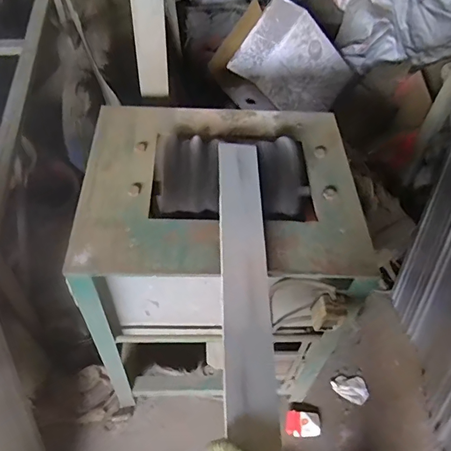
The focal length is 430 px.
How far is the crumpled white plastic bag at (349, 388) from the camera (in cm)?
147.4
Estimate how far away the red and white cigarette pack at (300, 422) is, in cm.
137.7
